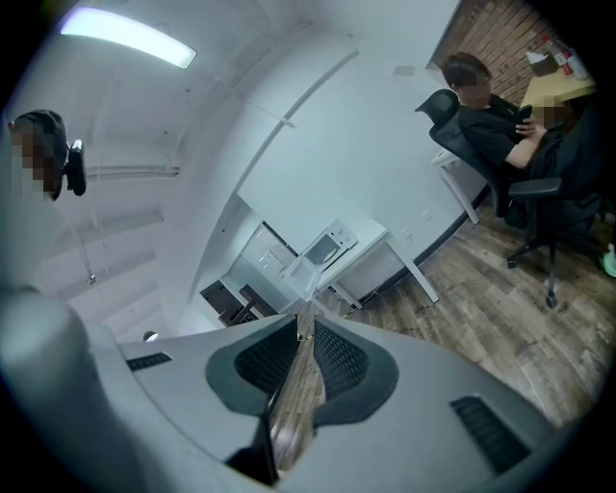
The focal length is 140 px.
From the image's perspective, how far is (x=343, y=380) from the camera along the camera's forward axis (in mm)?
65

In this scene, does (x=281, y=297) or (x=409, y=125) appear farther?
(x=281, y=297)

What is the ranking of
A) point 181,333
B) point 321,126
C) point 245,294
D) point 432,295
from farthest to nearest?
point 181,333 → point 245,294 → point 321,126 → point 432,295

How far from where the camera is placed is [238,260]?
4833 millimetres

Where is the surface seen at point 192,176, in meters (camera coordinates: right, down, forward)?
(-1.822, -1.110, 1.839)

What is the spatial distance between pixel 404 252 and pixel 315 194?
3.412 ft

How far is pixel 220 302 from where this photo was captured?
440.2 centimetres

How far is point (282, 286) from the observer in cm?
473.2

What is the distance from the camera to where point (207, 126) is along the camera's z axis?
4.954ft

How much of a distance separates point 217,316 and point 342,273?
472.6 centimetres

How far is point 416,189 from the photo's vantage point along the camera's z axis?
4.009ft

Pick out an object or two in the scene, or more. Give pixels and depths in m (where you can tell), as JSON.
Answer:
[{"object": "white table", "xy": [380, 241], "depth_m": 0.912}, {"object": "office chair", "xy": [539, 208]}]

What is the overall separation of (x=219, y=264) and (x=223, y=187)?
3859mm

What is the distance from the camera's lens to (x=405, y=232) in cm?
138.7

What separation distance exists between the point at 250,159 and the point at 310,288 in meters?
1.591

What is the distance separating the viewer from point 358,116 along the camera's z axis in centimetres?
113.9

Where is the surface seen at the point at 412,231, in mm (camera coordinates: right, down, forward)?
(1132, -160, 1363)

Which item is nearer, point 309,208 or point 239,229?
point 309,208
